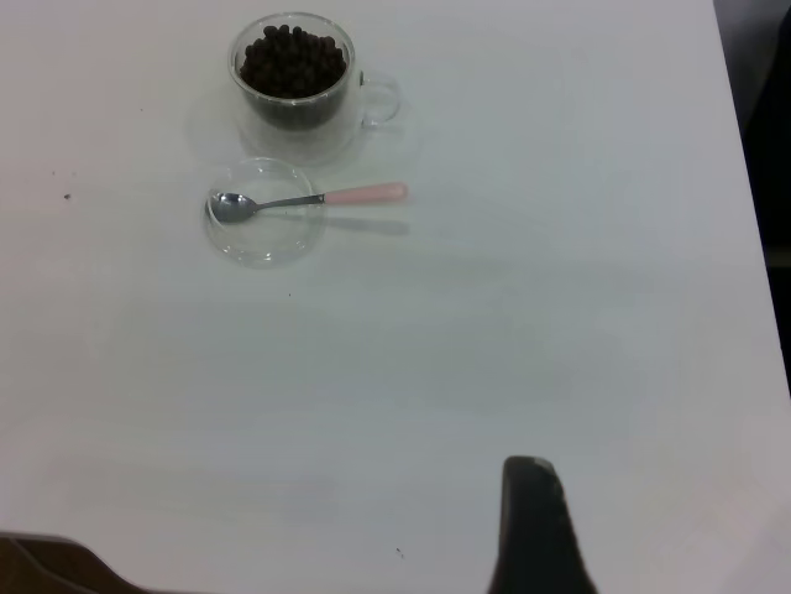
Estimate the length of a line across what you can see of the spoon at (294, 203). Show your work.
Physical size: about 14.3 cm
Edges: (212, 208), (406, 197)
Apparent size = sqrt((406 - 212)^2 + (208 - 197)^2) = 194 px
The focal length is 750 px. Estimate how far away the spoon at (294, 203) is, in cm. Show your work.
Distance from the camera = focal length * physical size / apparent size = 750 * 14.3 / 194 = 55.3 cm
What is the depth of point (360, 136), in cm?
59.5
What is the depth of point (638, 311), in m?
0.525
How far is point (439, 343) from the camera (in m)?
0.509
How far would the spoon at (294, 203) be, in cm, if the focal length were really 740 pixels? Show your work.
Distance from the camera = focal length * physical size / apparent size = 740 * 14.3 / 194 = 54.5 cm
